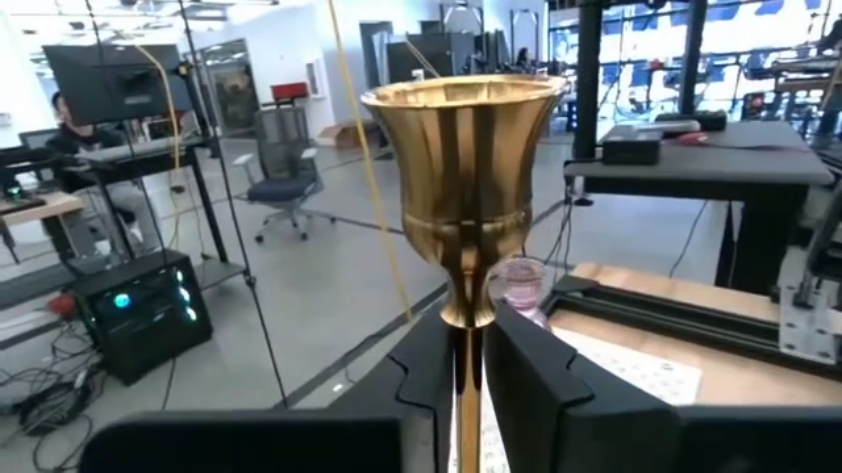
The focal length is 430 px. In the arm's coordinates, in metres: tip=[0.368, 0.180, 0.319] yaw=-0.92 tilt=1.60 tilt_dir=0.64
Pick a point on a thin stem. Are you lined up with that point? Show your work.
Thin stem: at (463, 375)
Spot straight below the gripper: (463, 314)
Offset right in the image ≈ -0.001 m
Offset up in the image ≈ -0.016 m
Image right, in the arm's axes = (cos(yaw), sin(yaw)) = (cos(-0.92), sin(-0.92)) = (0.606, -0.796)
Image up, in the arm's axes = (-sin(yaw), cos(yaw)) = (0.796, 0.606)
Move = offset right × image right + offset up × image up = -0.001 × (0.606, -0.796) + (-0.016) × (0.796, 0.606) = (-0.013, -0.009) m
Target = tip + move = (0.368, 0.180) + (-0.013, -0.009) = (0.355, 0.171) m
Distance to move = √((-0.013)² + (-0.009)²) = 0.016 m
Lined up (within 0.02 m)? 0.016 < 0.02, so yes
